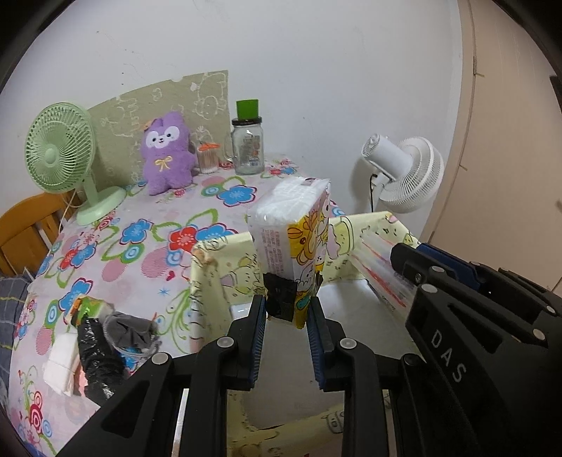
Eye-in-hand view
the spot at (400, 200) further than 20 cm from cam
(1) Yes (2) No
1
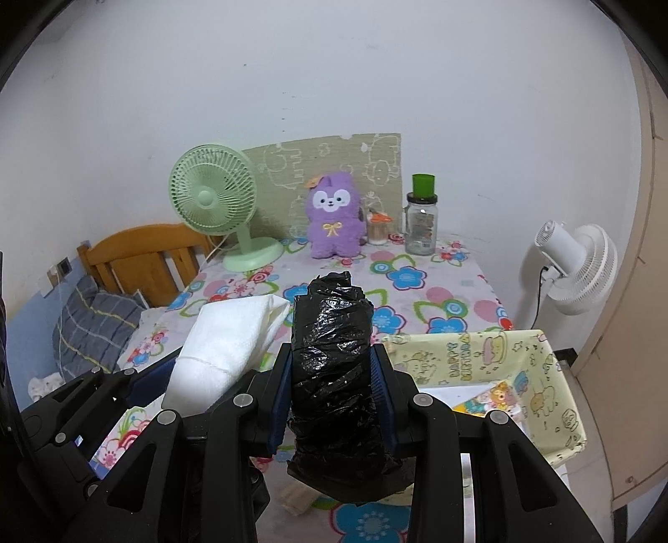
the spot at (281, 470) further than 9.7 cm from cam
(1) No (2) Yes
2
